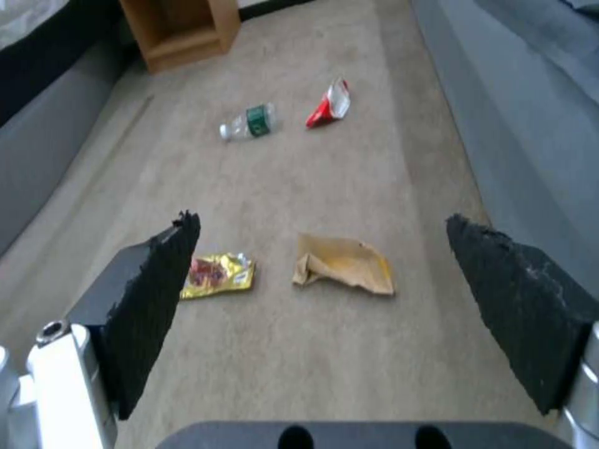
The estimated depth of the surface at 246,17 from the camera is 157.7 centimetres.
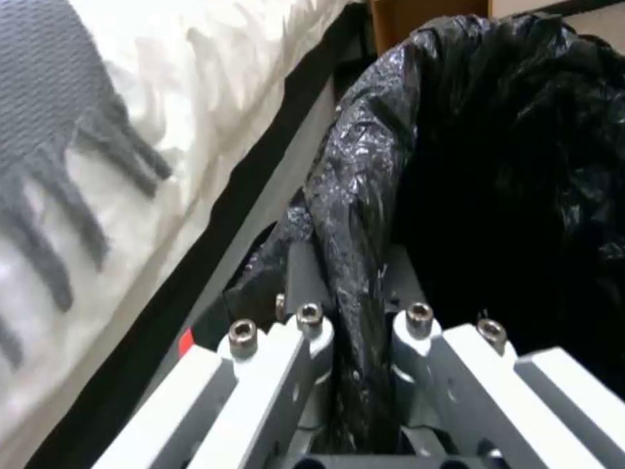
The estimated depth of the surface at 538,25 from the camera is 15.2 centimetres.
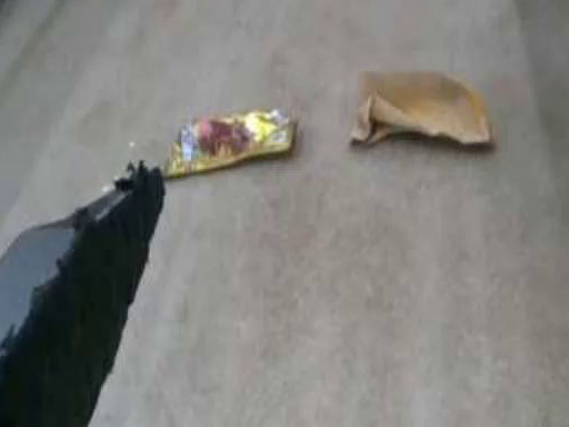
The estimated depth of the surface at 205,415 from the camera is 56.7 centimetres.
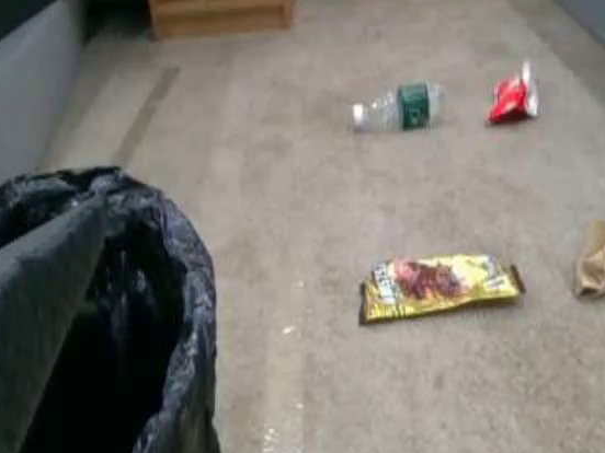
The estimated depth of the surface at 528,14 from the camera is 146.9 centimetres.
